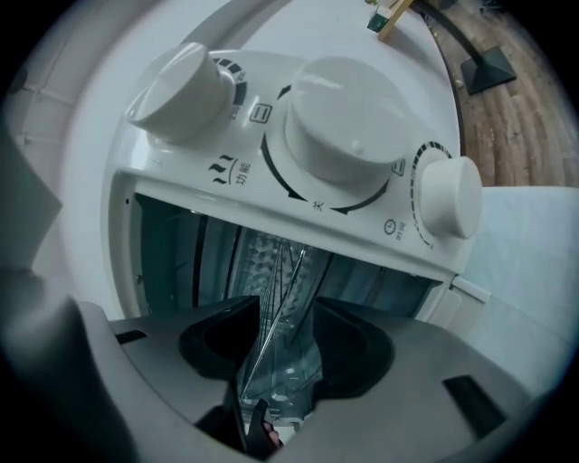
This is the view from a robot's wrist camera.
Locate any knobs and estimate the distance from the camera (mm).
column 339, row 127, 23 mm
